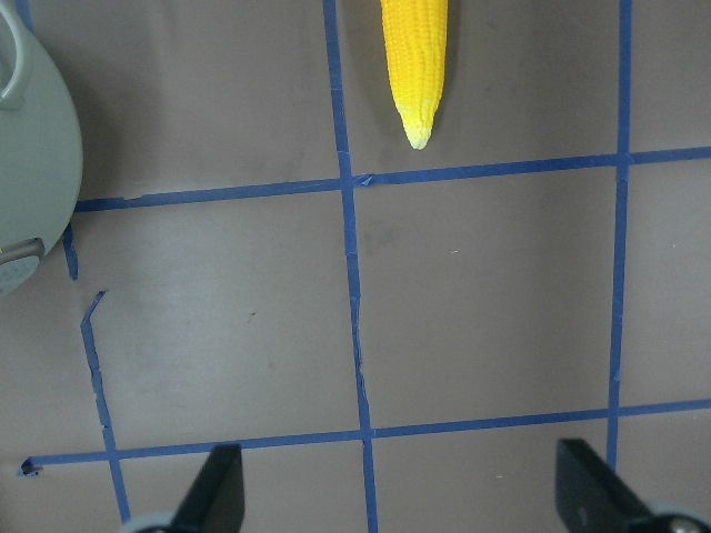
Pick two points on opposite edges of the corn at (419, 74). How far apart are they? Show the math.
True size ~ 4.1 cm
Edges: (389, 74), (443, 74)
Size in the image = 443 - 389 = 54 px
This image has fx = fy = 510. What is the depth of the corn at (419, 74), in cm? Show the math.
Distance from the camera = focal length * true size / size in the image = 510 * 4.1 / 54 = 38.7 cm
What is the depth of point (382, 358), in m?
0.475
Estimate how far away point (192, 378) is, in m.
0.476
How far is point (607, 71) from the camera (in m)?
0.419
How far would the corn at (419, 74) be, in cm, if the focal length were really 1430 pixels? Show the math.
Distance from the camera = focal length * true size / size in the image = 1430 * 4.1 / 54 = 108.6 cm
